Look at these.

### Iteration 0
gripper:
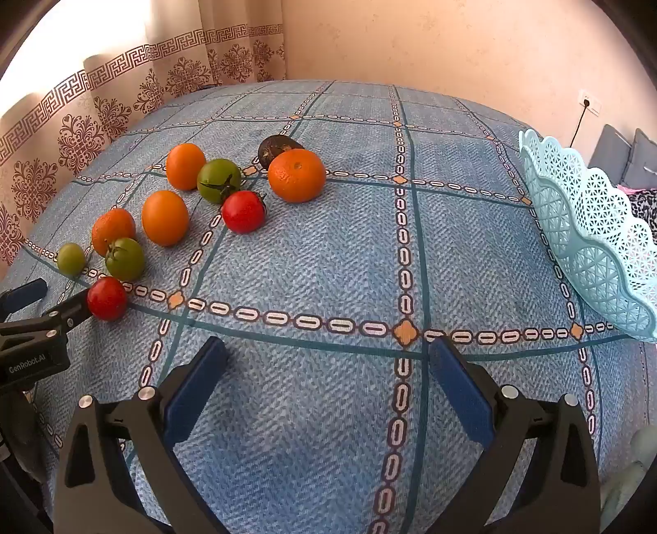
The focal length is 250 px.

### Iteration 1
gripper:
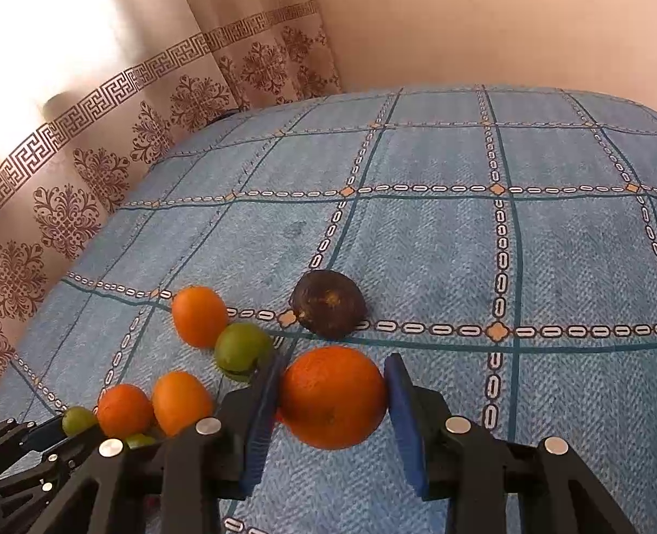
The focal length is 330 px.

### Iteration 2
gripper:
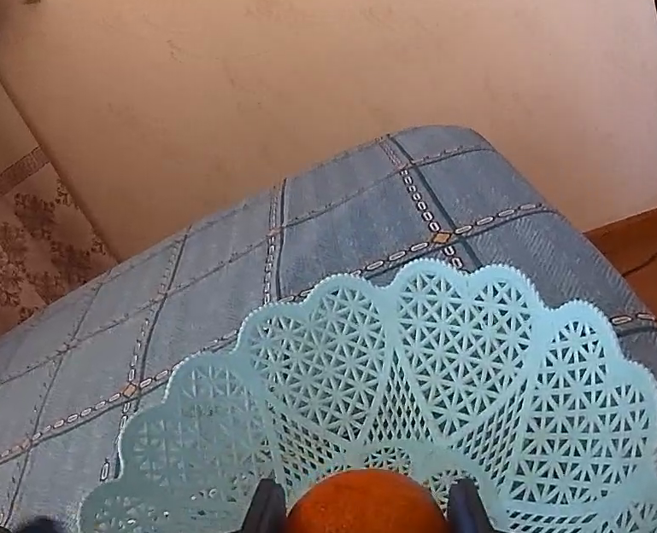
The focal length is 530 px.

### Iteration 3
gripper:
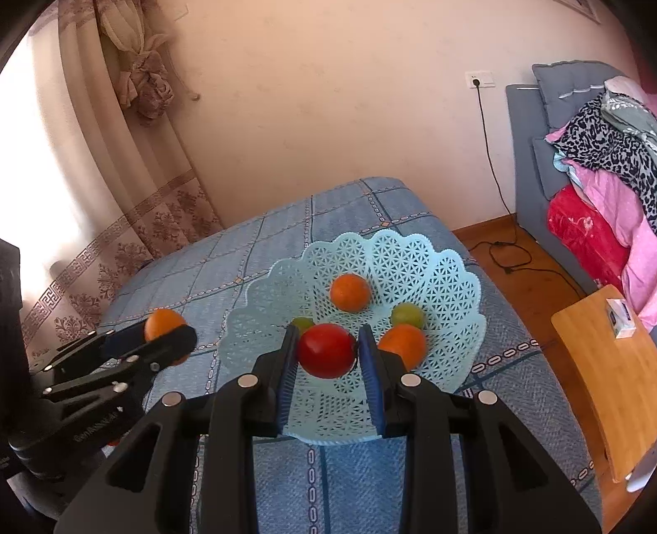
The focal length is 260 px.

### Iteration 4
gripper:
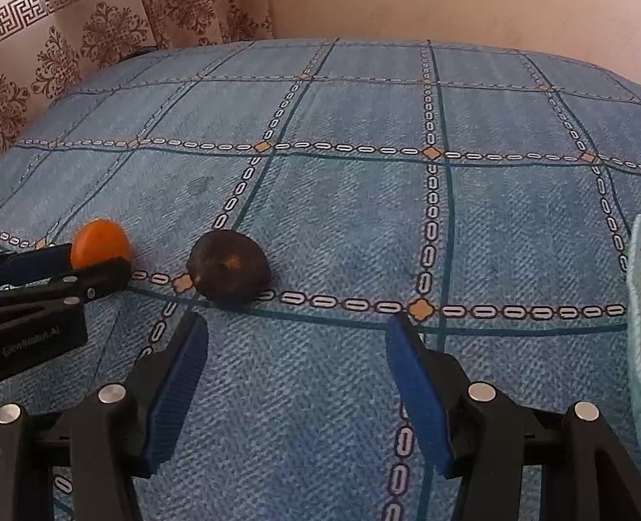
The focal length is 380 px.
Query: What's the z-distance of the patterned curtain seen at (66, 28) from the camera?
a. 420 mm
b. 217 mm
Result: a. 420 mm
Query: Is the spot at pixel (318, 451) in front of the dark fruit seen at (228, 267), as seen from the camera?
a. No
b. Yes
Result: b. Yes
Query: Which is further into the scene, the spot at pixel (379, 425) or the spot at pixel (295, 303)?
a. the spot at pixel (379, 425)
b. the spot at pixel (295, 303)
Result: b. the spot at pixel (295, 303)
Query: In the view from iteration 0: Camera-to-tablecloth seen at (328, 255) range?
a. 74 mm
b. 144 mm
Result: b. 144 mm
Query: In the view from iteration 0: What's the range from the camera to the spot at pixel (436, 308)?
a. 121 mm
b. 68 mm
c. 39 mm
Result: a. 121 mm
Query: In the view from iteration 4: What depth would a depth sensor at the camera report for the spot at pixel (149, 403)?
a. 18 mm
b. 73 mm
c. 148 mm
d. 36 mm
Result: b. 73 mm
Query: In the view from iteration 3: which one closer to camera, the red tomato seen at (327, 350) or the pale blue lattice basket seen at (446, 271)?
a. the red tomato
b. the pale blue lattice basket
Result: a. the red tomato
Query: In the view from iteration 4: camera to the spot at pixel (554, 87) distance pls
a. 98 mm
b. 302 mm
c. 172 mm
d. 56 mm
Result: b. 302 mm
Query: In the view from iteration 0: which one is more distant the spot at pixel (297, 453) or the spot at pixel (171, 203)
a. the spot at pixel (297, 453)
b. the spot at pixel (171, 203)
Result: b. the spot at pixel (171, 203)
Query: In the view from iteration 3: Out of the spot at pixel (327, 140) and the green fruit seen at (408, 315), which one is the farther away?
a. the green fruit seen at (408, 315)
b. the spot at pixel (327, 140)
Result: b. the spot at pixel (327, 140)
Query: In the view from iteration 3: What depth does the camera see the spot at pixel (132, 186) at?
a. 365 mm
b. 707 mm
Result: b. 707 mm
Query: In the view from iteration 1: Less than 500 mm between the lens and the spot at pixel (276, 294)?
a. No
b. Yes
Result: b. Yes
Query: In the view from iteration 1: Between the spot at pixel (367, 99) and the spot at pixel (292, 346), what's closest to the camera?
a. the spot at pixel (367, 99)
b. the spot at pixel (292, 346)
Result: b. the spot at pixel (292, 346)
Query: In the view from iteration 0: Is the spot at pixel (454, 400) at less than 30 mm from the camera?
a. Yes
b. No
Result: b. No
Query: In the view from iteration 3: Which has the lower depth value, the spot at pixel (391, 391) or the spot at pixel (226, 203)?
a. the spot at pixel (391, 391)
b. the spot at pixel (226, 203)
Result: a. the spot at pixel (391, 391)
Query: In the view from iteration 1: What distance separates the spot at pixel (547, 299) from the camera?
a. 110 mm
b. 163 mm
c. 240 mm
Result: b. 163 mm
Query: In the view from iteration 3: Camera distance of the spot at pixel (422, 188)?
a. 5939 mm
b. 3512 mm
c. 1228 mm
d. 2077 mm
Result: c. 1228 mm
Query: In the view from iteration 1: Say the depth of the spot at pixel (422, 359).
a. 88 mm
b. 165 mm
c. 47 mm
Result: b. 165 mm
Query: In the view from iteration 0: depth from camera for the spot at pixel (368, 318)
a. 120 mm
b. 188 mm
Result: a. 120 mm
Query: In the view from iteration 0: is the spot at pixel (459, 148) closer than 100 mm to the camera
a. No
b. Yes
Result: a. No
